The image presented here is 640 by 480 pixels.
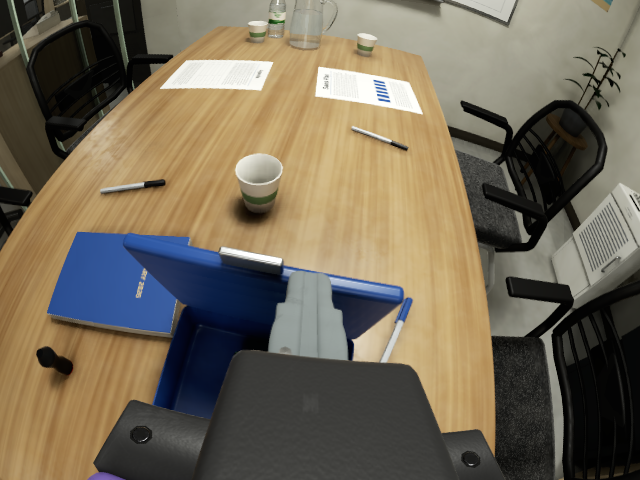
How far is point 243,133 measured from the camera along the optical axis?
0.623 metres

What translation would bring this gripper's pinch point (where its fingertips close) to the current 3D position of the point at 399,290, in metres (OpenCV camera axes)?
(0.057, 0.008, 0.027)

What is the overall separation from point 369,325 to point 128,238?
0.657 feet

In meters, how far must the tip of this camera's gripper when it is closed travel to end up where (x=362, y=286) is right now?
0.042

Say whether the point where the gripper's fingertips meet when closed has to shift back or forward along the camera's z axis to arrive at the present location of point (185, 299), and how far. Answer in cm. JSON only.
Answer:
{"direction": "forward", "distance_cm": 12.4}

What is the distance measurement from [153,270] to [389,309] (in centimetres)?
18.2

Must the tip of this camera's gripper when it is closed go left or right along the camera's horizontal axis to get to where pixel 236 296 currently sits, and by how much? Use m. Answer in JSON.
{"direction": "left", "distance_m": 0.060}

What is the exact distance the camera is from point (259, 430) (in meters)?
0.032

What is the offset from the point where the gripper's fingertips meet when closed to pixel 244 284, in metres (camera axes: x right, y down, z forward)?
(-0.045, 0.005, 0.039)

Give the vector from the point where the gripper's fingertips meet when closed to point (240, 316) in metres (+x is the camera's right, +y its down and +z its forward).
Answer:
(-0.076, 0.054, 0.141)

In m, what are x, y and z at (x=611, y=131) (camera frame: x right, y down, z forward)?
(1.944, -0.724, 1.333)

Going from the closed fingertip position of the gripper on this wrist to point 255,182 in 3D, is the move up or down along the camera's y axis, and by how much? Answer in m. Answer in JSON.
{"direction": "up", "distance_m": 0.122}

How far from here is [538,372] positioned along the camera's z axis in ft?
2.061

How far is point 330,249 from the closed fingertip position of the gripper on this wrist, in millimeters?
310

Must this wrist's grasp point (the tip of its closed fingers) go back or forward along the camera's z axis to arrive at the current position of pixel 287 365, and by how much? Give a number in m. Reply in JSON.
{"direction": "back", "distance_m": 0.122}

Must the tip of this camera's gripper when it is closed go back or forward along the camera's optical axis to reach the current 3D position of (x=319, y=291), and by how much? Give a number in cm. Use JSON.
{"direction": "back", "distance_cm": 2.4}

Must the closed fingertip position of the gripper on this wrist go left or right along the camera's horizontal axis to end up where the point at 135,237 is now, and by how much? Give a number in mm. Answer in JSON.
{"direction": "left", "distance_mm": 123}

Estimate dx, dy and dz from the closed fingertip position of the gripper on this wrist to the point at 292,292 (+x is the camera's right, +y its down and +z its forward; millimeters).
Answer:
(-6, -1, -28)

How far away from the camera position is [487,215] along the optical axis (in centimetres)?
93.8

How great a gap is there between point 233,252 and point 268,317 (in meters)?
0.126
